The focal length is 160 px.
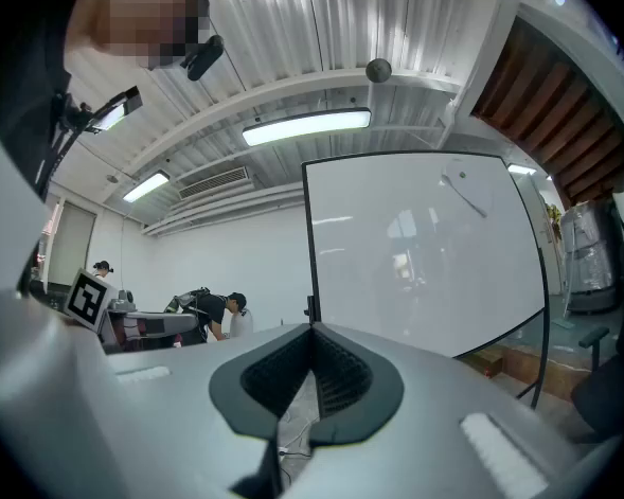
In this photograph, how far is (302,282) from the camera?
7.470 feet

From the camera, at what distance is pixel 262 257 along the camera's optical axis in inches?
98.47

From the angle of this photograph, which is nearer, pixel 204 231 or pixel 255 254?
pixel 255 254

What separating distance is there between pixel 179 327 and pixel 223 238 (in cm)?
299.4

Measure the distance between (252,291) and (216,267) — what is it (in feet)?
2.932

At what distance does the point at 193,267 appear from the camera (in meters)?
2.745

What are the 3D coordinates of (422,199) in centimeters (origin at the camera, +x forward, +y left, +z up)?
(56.1, -45.2, 20.2)

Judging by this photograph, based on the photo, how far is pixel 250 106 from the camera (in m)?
1.080

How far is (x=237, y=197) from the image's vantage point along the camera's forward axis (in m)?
2.255

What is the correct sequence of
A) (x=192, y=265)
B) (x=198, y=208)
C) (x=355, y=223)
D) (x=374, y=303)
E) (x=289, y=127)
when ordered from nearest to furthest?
(x=374, y=303) → (x=355, y=223) → (x=289, y=127) → (x=198, y=208) → (x=192, y=265)

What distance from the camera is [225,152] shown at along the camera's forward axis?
5.737ft

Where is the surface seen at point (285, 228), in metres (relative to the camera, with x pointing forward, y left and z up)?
(2.529, 0.425, 0.340)

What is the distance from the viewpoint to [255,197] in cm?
231.5

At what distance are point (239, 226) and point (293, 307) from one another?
1.710m

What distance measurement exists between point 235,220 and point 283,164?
137.3 centimetres

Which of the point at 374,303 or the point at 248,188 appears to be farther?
the point at 248,188

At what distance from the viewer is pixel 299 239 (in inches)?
95.88

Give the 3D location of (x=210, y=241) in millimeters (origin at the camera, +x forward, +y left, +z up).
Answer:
(2801, 1975, 155)

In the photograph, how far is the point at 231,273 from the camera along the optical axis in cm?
255.3

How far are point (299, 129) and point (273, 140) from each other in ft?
0.886

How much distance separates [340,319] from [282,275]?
192.3 cm

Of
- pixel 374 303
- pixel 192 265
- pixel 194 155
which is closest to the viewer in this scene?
pixel 374 303

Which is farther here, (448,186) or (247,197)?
(247,197)
